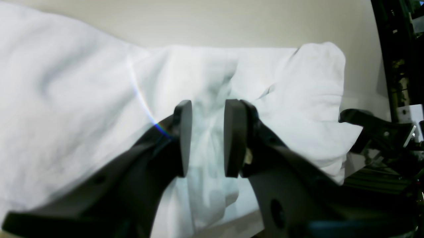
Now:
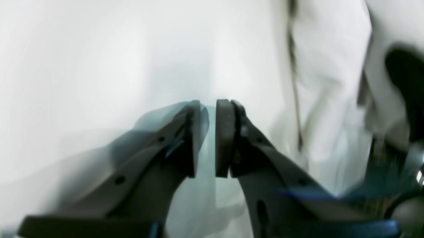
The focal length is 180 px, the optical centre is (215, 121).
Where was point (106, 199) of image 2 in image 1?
on the gripper
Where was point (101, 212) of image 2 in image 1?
on the gripper
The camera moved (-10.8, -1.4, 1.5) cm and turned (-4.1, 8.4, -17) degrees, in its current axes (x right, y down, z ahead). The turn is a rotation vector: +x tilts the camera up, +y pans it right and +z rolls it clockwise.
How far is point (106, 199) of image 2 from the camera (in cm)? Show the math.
In image 1: it moves with the camera, so can't triangulate
Depth ≈ 5.3 cm
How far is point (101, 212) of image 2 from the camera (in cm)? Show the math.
In image 1: it moves with the camera, so can't triangulate
Depth ≈ 4.8 cm
